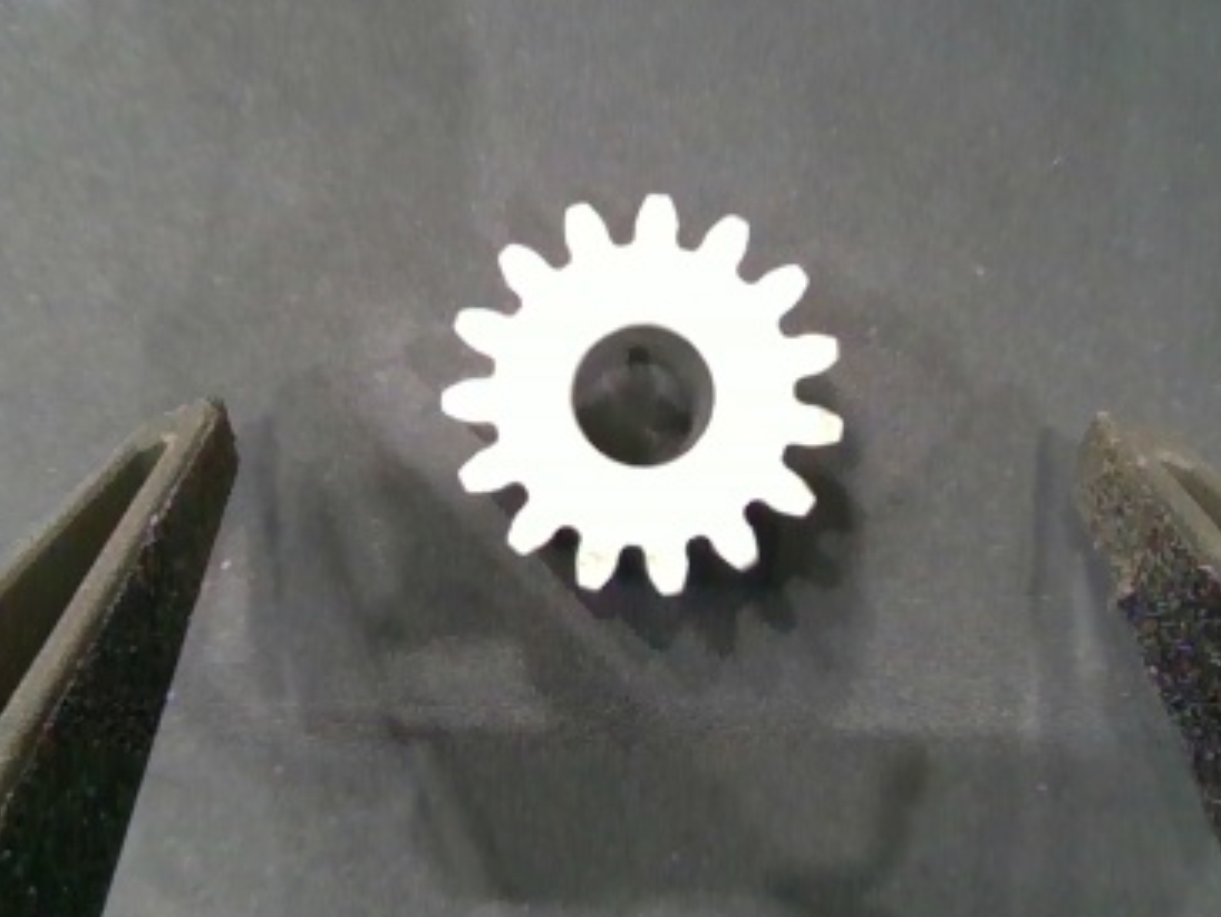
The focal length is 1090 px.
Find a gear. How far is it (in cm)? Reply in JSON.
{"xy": [650, 292], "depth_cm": 11.7}
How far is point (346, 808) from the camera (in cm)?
14.0
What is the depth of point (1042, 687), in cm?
14.0
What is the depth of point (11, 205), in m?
0.14
